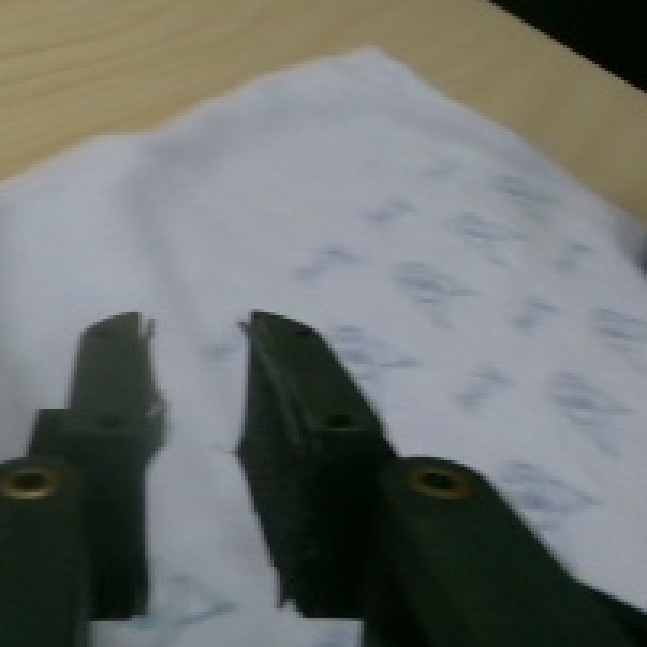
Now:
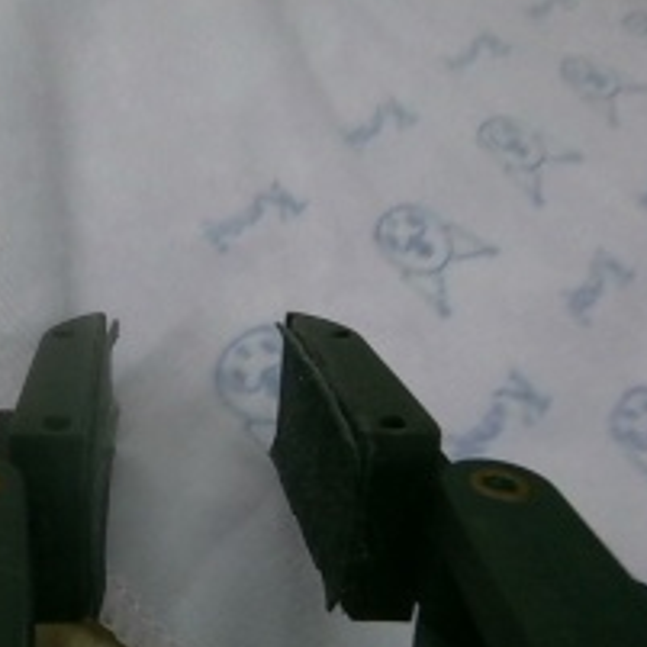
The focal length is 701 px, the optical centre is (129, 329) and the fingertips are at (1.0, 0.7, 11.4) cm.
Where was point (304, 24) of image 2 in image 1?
[173, 236]
